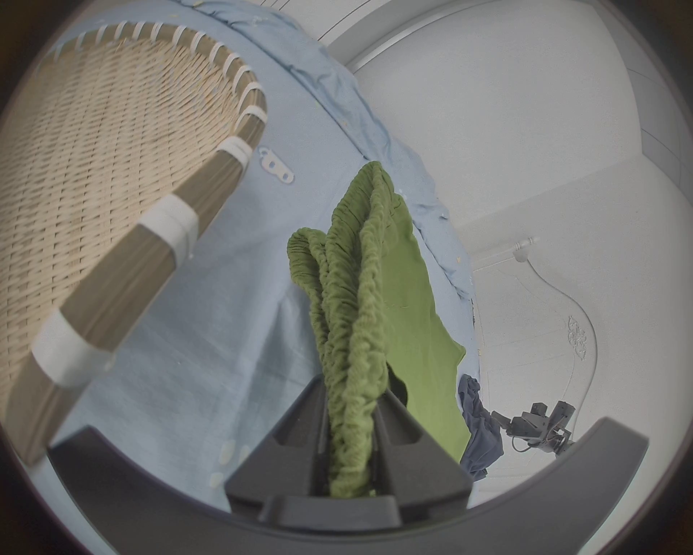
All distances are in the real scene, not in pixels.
distance from the spot at (473,372) to the spot at (329,417) is roughly 89.0 centimeters
The distance between the lens and the spot at (459,292) is 73.4 centimeters.
The 3D distance between the spot at (444,118) and the spot at (453,194) comes to 61.2 centimeters.
Going straight from the spot at (473,269) to the spot at (459,292) covers 61.2 centimeters.
Measured from the camera, the farther of the spot at (444,118) and the spot at (329,417) is the spot at (444,118).
Given the spot at (295,227) and the spot at (473,269), the farther one from the lens is the spot at (473,269).
In terms of distance to the camera, between the spot at (473,372) and the spot at (453,194) the larger belongs to the spot at (453,194).
